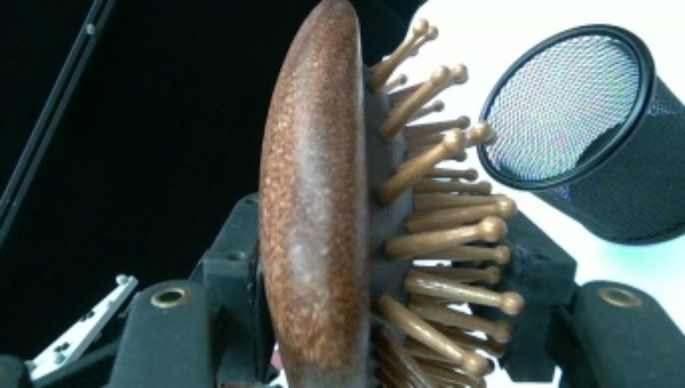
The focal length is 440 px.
Quick check: how far is the spot at pixel x=1, y=19 from the brush at x=331, y=205? I need it in cm. Digits only.
Answer:
119.3
How far from the camera would you say the ball-tipped wooden pins at x=441, y=219 is? I need it in cm. Digits only.
Answer:
8.3
what is distance of the brush at x=331, y=205 to the camera
I need it in cm. Digits only.
Answer:
6.2
What distance is there between the spot at pixel x=295, y=241 and the ball-tipped wooden pins at x=441, y=219? I need it in cm. Digits only.
Answer:
3.3
